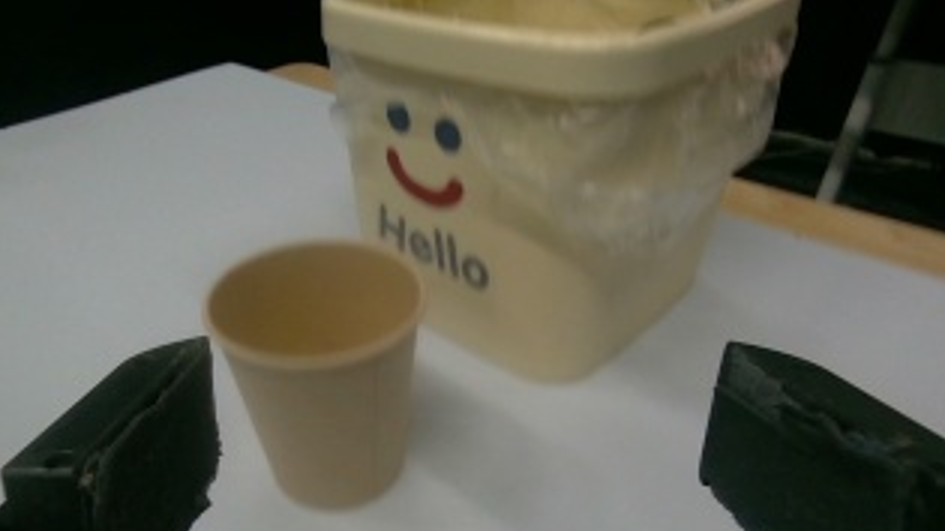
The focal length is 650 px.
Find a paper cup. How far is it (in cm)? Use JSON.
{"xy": [313, 307], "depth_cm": 25.8}
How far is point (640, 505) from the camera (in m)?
0.245
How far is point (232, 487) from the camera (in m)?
0.261
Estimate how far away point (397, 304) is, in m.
0.242
